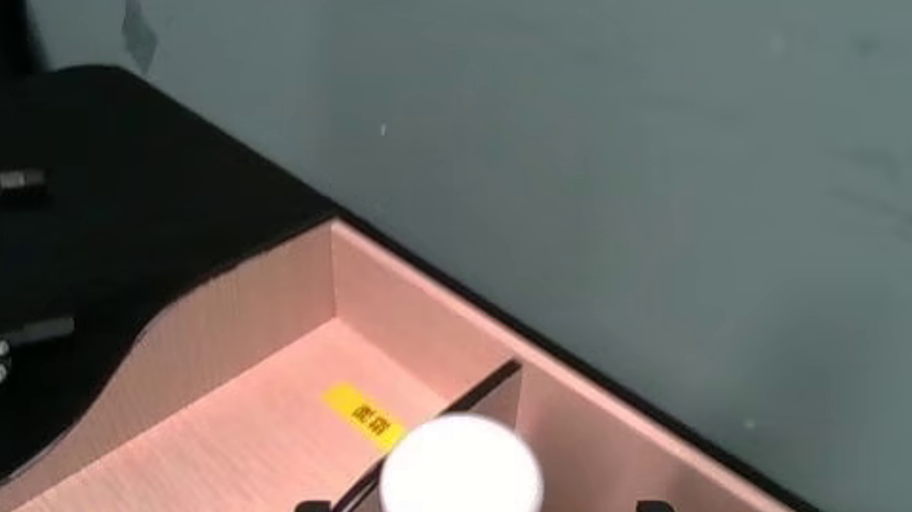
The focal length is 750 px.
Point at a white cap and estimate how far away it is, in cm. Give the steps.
Location: (459, 478)
Edge pixels: (383, 509), (539, 509)
Apparent size = 539 − 383 = 156 px
Real size ≈ 3.2 cm
Depth = focal length × real size ÷ apparent size = 750 × 3.2 ÷ 156 = 15.4 cm
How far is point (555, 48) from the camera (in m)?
0.379
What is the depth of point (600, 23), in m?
0.354
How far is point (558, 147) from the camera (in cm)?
40.7
